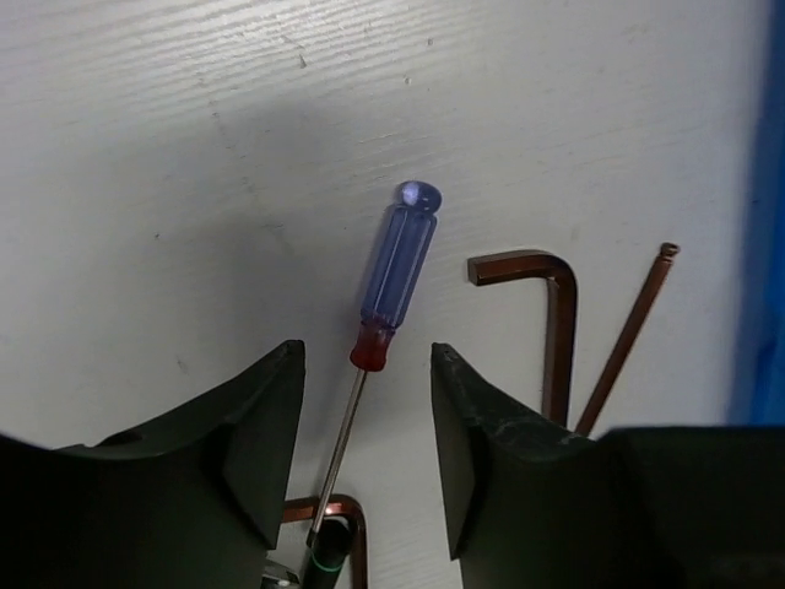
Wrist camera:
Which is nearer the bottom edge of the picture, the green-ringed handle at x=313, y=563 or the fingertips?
The green-ringed handle at x=313, y=563.
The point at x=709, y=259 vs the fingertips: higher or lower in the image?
Higher.
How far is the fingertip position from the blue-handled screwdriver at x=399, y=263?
~4.5 cm.
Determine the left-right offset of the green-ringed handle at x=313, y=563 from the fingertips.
Left by 2.8 cm.
